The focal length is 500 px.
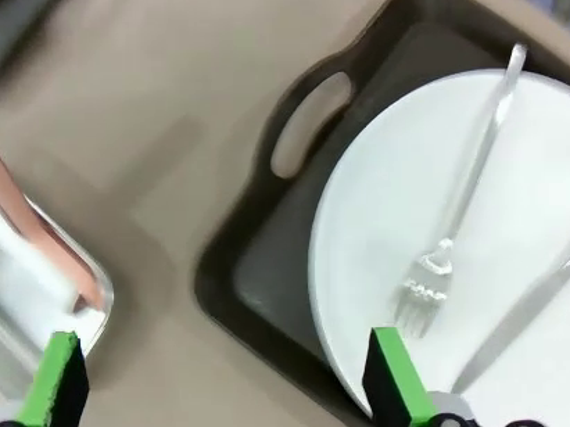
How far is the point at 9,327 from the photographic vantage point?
0.36 m

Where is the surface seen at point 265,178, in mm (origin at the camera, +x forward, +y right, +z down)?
(326, -12, -23)

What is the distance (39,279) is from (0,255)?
0.05 meters

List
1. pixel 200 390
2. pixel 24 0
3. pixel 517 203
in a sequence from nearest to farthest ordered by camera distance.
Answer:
pixel 517 203
pixel 200 390
pixel 24 0

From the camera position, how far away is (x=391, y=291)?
31.6cm

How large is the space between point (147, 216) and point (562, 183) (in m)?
0.29

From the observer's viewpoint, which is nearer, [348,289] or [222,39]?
[348,289]

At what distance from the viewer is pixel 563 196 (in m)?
0.30

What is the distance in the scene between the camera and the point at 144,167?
366 millimetres

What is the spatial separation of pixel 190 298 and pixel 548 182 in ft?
0.85

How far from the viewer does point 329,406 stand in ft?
0.98

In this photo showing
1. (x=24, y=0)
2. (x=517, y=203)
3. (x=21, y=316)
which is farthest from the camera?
(x=24, y=0)

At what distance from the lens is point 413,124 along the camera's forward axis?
1.047ft

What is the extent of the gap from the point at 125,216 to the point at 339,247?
0.526ft

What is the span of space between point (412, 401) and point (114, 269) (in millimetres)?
284

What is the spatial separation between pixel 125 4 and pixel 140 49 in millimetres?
51

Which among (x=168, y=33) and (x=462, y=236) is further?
(x=168, y=33)

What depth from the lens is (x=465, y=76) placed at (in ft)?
1.03

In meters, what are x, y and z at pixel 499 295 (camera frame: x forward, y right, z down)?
(0.305, 0.140, 0.053)

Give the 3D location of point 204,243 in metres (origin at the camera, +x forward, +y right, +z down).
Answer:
(0.350, -0.056, 0.021)

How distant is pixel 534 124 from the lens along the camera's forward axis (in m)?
0.31

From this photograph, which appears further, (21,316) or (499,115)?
(21,316)

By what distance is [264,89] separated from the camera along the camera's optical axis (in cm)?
36.2
